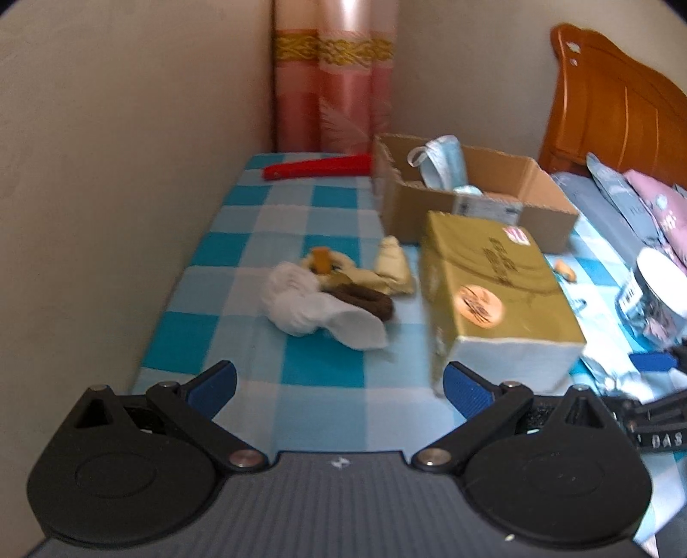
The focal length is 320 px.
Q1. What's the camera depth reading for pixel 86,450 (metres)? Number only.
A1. 0.049

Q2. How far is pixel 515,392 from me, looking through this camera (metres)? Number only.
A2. 0.085

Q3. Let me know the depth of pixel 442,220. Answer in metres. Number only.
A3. 0.239

